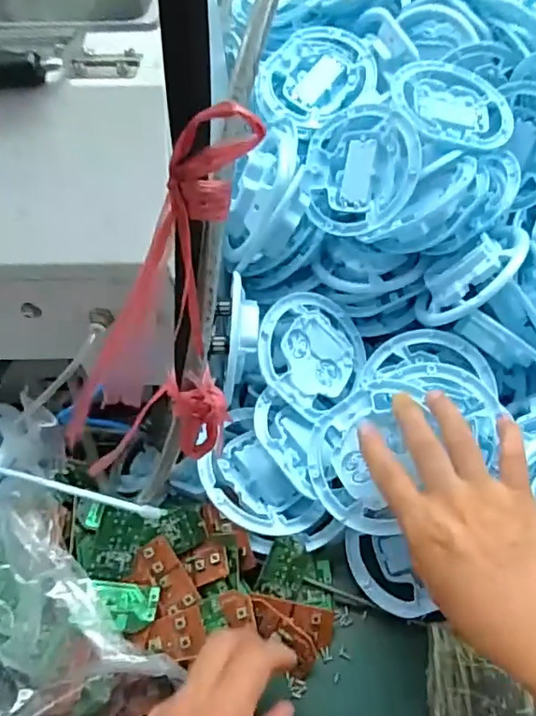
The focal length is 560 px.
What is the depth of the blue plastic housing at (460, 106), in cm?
48.4
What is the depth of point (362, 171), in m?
0.449
